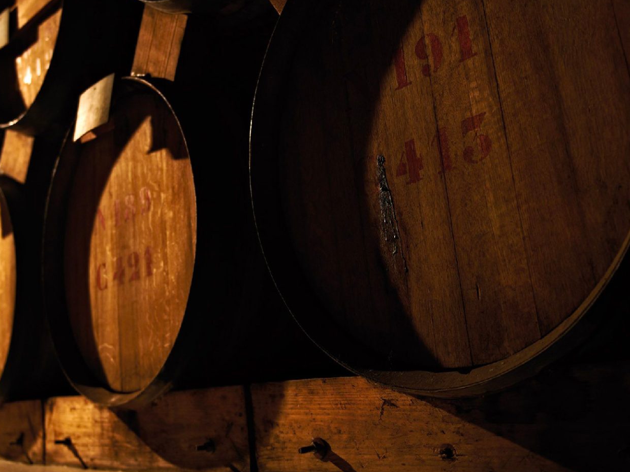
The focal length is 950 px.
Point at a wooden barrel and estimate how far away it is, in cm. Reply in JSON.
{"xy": [162, 254], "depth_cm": 169.4}
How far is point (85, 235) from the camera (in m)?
1.923
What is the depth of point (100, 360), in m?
1.827
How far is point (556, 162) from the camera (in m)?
1.178
